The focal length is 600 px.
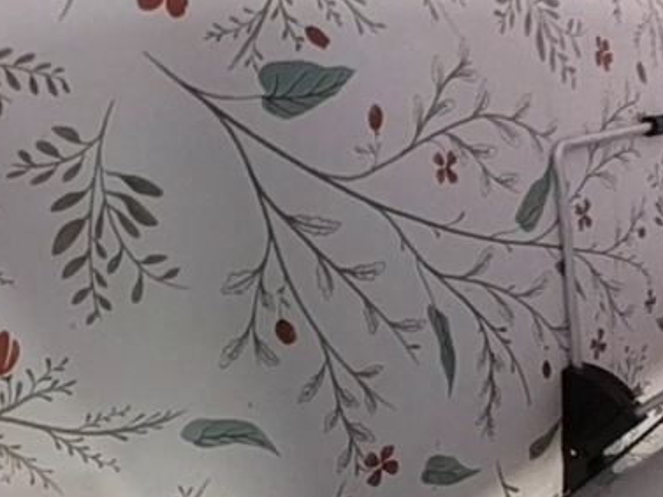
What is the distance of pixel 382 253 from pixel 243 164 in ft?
0.178

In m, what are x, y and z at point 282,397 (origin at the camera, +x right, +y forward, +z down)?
(-0.014, 0.171, 0.044)

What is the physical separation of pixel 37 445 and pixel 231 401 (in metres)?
0.055

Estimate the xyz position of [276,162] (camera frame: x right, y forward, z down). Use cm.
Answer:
(-1.5, 16.7, -2.4)

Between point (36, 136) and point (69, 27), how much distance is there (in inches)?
1.15

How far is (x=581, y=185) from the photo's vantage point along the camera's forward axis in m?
0.247

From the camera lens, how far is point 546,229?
0.234m

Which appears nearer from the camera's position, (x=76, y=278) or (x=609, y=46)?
(x=76, y=278)

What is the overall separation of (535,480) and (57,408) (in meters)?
0.204

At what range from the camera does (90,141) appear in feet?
0.453

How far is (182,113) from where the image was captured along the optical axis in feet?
0.495

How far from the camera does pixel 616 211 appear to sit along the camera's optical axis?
26.5cm

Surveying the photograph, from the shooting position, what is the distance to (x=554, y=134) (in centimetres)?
23.5

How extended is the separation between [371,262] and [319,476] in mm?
70

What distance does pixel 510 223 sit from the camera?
22.2 cm

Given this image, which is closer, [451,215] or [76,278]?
[76,278]

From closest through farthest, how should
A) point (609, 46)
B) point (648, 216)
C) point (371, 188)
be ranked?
point (371, 188) < point (609, 46) < point (648, 216)

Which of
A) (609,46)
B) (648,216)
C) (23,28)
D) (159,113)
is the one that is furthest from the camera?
(648,216)

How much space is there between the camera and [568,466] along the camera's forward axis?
25.6 cm

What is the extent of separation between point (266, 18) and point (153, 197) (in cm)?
6.1

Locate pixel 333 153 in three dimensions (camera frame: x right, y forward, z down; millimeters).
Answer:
(1, 177, -28)

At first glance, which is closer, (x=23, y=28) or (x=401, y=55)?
(x=23, y=28)

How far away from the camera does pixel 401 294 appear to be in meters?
0.193
